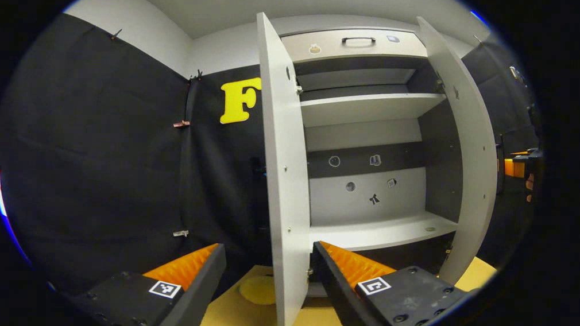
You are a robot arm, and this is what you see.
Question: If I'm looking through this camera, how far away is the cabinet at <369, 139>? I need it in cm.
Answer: 70.4

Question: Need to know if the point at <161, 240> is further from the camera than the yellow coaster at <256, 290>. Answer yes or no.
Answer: Yes

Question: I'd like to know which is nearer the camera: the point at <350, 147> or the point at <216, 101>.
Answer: point at <350, 147>

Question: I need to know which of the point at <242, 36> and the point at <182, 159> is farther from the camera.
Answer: point at <242, 36>

